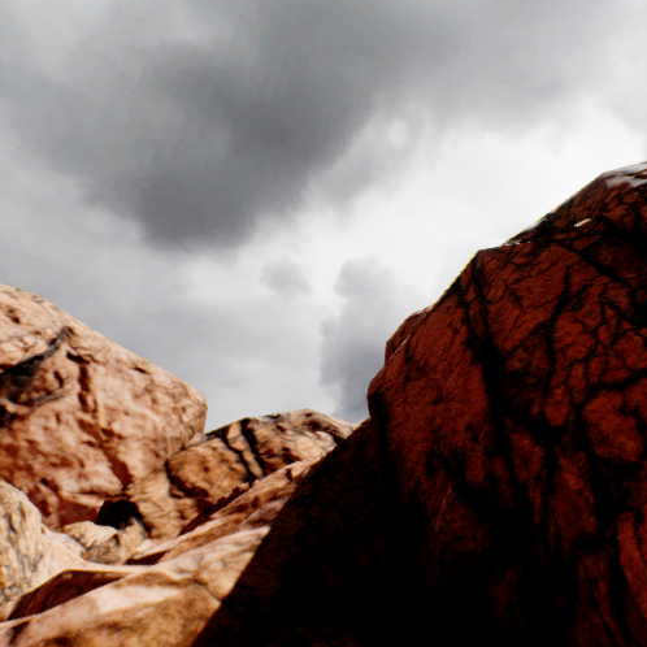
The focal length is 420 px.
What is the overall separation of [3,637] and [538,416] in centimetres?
977

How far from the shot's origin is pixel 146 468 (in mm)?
34555

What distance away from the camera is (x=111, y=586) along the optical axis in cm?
737

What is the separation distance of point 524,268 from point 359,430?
643cm

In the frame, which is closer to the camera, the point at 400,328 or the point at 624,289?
the point at 624,289

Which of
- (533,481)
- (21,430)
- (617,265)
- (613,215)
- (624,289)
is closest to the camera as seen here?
(533,481)

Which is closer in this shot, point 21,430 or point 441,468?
point 441,468

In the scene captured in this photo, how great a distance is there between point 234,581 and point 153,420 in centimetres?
3220

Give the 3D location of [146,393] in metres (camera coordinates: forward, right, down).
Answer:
(37.79, -16.24, 6.30)

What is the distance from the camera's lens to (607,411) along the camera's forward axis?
6.89 m

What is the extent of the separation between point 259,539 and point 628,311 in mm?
8533

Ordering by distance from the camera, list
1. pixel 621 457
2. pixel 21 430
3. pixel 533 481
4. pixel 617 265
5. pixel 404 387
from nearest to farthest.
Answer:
pixel 621 457 < pixel 533 481 < pixel 617 265 < pixel 404 387 < pixel 21 430

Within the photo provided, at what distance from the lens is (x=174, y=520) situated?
99.7 feet

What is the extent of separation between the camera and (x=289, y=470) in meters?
15.7

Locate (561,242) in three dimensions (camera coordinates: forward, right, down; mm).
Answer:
(10380, 5878, -2022)

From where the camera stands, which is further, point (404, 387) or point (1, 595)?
point (1, 595)

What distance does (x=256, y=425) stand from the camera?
3945cm

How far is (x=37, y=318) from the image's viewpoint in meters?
32.4

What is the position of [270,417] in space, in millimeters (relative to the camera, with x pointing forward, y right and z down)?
(47018, -5983, 10511)

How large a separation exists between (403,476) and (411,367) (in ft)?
11.4

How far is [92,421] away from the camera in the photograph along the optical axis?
33.4 meters

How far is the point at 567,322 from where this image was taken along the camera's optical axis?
8563 millimetres

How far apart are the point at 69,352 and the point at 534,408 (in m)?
36.1
